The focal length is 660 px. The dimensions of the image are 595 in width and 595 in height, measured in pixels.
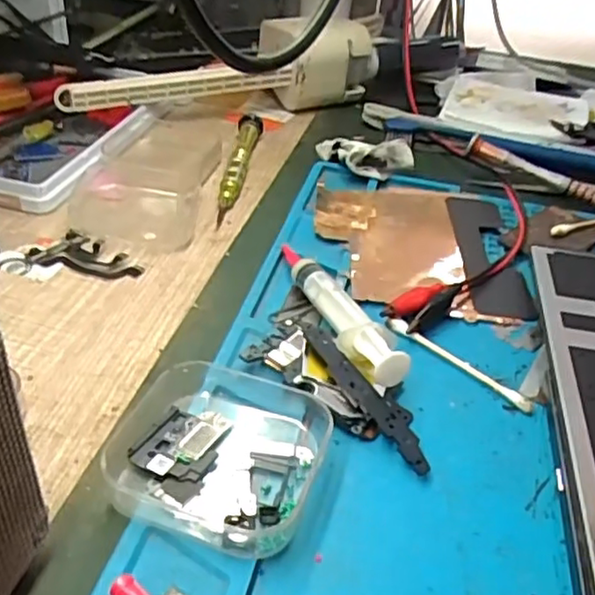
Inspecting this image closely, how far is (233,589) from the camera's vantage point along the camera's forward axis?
0.581 feet

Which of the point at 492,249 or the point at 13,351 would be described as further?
the point at 492,249

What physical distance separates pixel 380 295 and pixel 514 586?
145mm

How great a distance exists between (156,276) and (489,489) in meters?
0.178

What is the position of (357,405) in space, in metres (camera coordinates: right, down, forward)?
(0.022, 0.039, 0.237)

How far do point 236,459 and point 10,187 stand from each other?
0.717ft

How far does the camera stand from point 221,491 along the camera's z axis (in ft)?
0.657

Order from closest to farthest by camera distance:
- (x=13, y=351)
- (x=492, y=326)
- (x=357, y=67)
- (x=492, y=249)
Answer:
(x=13, y=351)
(x=492, y=326)
(x=492, y=249)
(x=357, y=67)

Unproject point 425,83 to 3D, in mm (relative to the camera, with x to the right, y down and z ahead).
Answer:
(100, -166, 542)

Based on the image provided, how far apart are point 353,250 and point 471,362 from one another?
87 millimetres

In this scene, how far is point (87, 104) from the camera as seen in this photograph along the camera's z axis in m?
0.429

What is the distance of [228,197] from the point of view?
36.9 centimetres

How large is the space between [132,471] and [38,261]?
15.0cm

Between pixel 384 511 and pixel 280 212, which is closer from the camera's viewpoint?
pixel 384 511

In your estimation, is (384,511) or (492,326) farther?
(492,326)

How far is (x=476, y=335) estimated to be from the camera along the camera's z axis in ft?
0.946

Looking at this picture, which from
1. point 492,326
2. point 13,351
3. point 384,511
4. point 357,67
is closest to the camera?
point 384,511

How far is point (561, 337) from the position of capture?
276 millimetres

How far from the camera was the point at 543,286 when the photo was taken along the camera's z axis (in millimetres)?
306

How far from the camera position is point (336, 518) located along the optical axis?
0.204 meters

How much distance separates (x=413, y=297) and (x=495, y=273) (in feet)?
0.180

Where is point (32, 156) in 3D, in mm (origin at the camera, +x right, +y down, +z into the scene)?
(-158, -83, 398)

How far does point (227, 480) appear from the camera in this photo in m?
0.204
